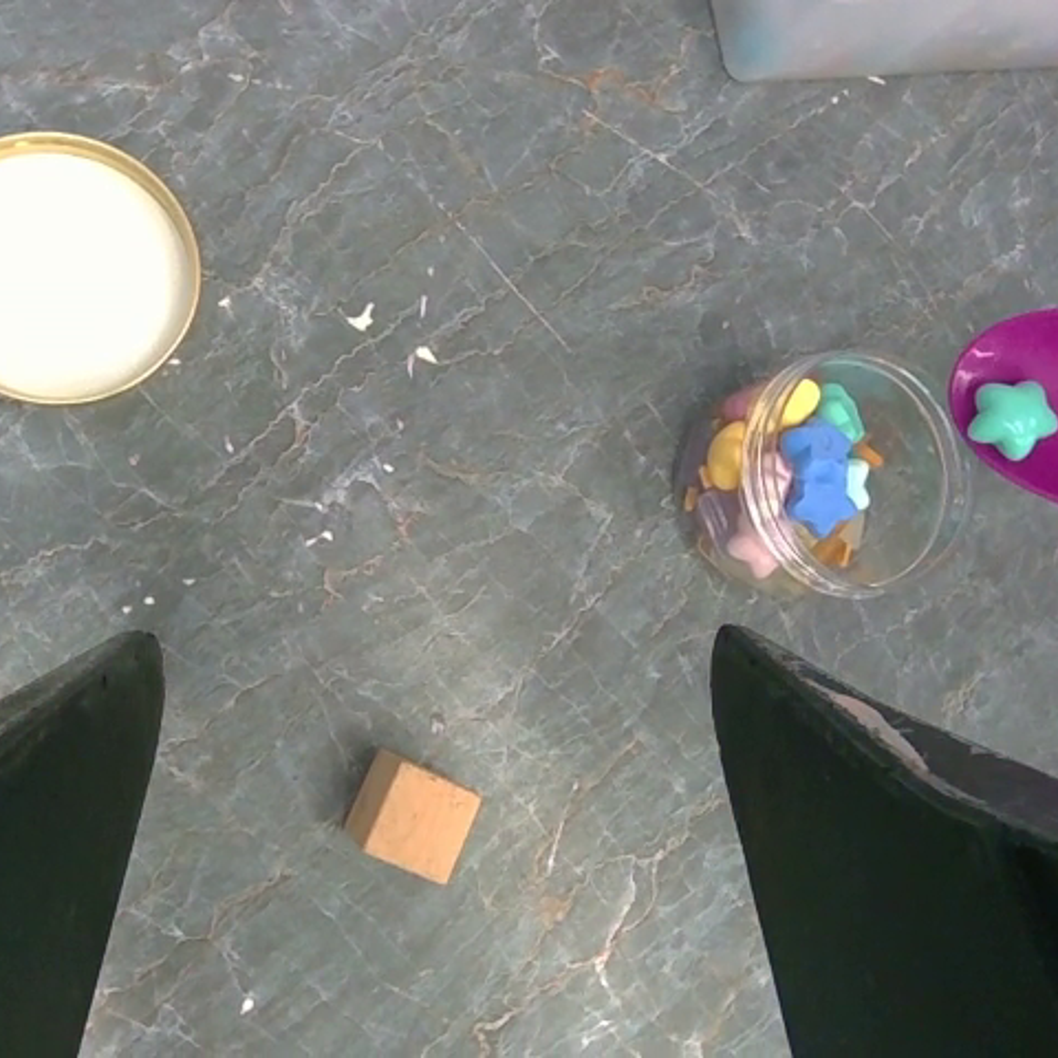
1. How wide is the star candy from the gripper's point of view? Measure in inches.
Best guess: 1.0 inches.
